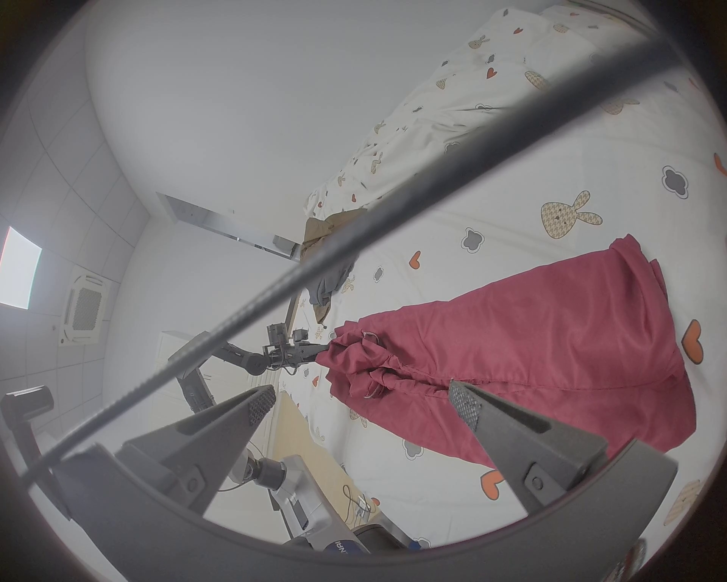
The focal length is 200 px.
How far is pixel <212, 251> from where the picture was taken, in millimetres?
About 2840 millimetres.
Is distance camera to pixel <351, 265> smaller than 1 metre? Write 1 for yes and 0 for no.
1
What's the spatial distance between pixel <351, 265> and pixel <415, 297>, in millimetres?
~364 millimetres
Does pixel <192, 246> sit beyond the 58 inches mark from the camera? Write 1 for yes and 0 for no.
1
